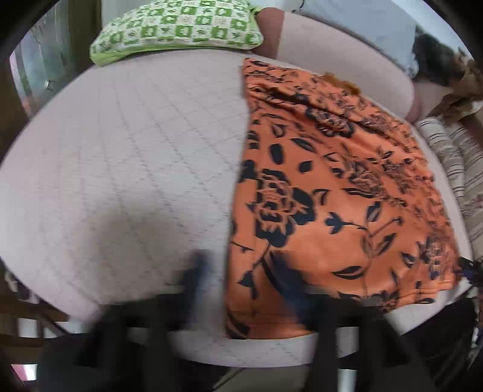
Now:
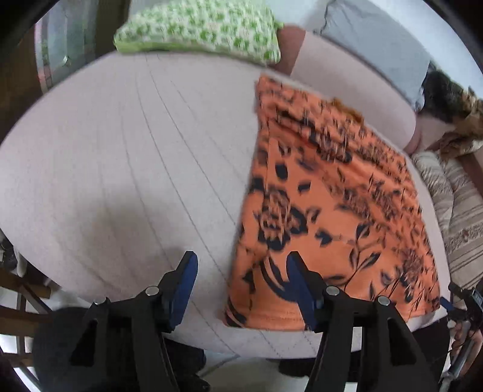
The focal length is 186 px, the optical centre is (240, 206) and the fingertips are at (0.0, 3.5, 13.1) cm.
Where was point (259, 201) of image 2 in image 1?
[252, 190]
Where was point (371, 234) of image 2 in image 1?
[385, 212]
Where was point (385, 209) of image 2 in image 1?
[399, 181]
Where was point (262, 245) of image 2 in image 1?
[261, 239]
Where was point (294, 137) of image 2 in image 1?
[288, 115]
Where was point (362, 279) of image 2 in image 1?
[380, 265]
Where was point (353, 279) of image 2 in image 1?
[371, 266]
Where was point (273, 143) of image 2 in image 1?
[265, 124]
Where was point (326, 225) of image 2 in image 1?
[335, 207]
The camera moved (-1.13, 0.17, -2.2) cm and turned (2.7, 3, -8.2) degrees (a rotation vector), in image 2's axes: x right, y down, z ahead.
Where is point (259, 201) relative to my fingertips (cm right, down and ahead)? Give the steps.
Same point in image 1: (252, 190)
Lens distortion: too large to triangulate
Estimated depth ≈ 16.7 cm
Right of the camera = (x − centre x) × depth / focal length = (259 − 240) × 16.7 / 186 = 1.7 cm
Down from the camera = (y − centre y) × depth / focal length = (201 − 206) × 16.7 / 186 = -0.4 cm
From the fingertips = (right, down, depth) − fingertips = (1.7, -0.4, 16.7) − (0.0, 3.5, 13.1) = (1.7, -3.9, 3.6) cm
Would the fingertips close on that exact spot? no
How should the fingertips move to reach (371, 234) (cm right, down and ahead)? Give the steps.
Same point in image 1: (385, 212)
Lens distortion: too large to triangulate
Estimated depth ≈ 17.9 cm
Right of the camera ≈ 15.6 cm
Down from the camera ≈ 3.4 cm
From the fingertips = (right, down, depth) − fingertips = (15.6, 3.4, 17.9) − (0.0, 3.5, 13.1) = (15.6, -0.1, 4.8) cm
Would the fingertips close on that exact spot? no
